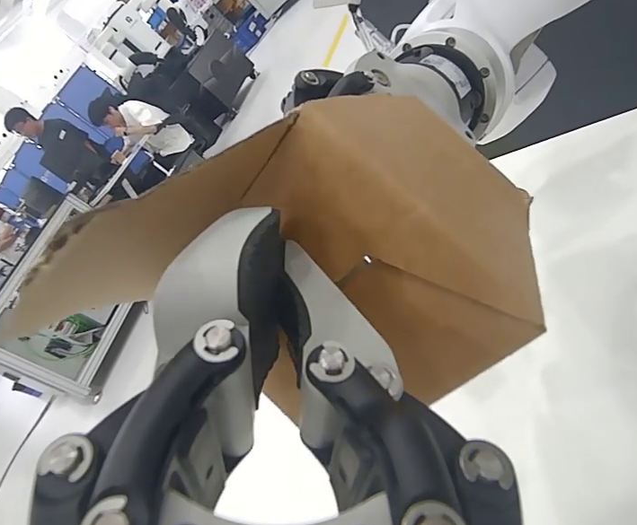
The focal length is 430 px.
### Compute the depth of the surface at 455,233 in camera coordinates.
It's about 11.0 centimeters away.

### Distance from the surface at 40,422 to the surface at 282,506?
About 381.4 centimeters, straight-line.

### Distance from camera: which is greater, the surface at 282,506 or the surface at 251,337?
The farther one is the surface at 282,506.

### what depth is the surface at 281,76 at
386.2 centimeters or so.

### Quick one: depth of the surface at 40,422?
335.0 centimeters.

### If I'm looking through this camera, how far away is the surface at 415,491?
It's about 6.6 centimeters away.

